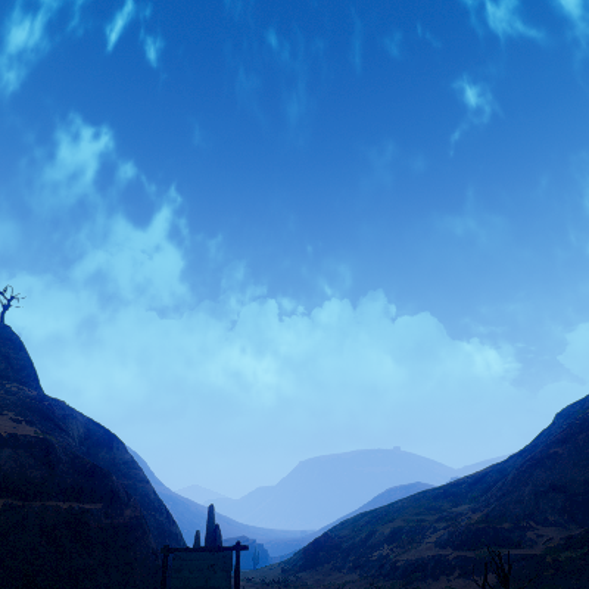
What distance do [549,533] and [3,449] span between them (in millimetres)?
26660

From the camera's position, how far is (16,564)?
49.7ft

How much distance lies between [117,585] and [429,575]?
1667 centimetres

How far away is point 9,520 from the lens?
53.4 feet

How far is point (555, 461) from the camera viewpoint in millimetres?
30996

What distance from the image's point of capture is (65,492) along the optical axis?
823 inches

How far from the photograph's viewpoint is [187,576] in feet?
51.3

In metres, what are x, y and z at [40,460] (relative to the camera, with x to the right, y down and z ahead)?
(-11.45, 7.37, 21.32)

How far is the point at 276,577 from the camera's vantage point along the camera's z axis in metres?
43.9

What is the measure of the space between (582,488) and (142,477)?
3330 centimetres

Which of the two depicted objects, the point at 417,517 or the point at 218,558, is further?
the point at 417,517

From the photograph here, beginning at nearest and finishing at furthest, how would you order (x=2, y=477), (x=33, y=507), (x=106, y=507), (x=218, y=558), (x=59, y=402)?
(x=218, y=558) → (x=33, y=507) → (x=2, y=477) → (x=106, y=507) → (x=59, y=402)

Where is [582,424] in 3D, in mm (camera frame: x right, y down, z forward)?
(18838, 8451, 31954)

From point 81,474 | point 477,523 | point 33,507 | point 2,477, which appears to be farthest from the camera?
point 477,523

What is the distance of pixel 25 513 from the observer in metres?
17.1

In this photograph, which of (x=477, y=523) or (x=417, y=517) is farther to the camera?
(x=417, y=517)

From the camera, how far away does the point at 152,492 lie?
41.6 m

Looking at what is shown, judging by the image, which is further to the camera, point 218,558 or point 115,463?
point 115,463

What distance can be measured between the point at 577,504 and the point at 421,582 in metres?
9.76

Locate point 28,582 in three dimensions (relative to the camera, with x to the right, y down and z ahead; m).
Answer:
(-8.26, 8.86, 14.90)

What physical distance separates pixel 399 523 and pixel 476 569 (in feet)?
62.8

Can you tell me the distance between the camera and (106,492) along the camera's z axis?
72.3ft

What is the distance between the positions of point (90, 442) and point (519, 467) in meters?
32.6
